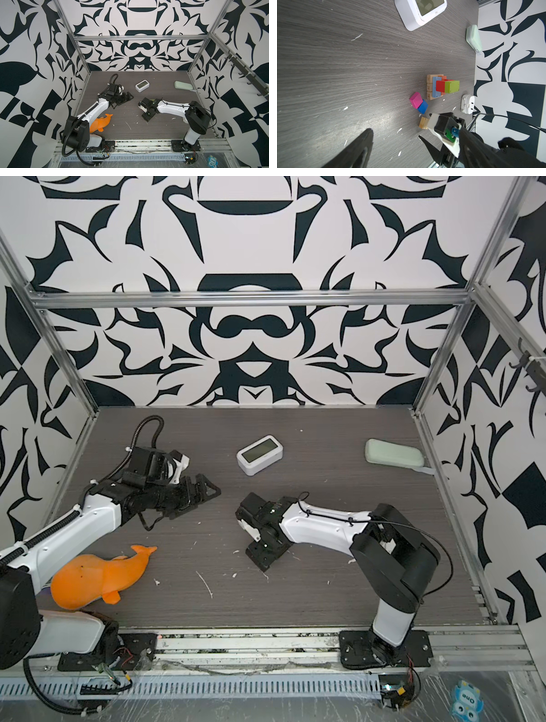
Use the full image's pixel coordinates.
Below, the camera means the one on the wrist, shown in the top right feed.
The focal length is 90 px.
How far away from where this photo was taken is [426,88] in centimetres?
29.9

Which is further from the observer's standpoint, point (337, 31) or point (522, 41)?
point (522, 41)

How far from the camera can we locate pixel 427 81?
297 mm

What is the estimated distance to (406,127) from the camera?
0.831 ft

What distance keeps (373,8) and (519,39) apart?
2.447ft

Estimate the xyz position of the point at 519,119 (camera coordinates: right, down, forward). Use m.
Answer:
(0.597, 0.210, 0.532)

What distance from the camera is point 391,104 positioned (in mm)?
219

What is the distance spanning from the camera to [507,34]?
1.805 feet

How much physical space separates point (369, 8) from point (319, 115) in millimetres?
186

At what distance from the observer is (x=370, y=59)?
0.594 feet

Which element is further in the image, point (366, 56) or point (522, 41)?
point (522, 41)

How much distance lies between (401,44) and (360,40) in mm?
90

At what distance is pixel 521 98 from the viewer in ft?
1.713

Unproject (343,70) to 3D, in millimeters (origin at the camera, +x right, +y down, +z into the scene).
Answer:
(-117, -16, 155)

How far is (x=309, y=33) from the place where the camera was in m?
0.127

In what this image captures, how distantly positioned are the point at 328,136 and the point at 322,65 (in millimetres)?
103

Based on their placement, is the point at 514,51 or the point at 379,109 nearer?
the point at 379,109
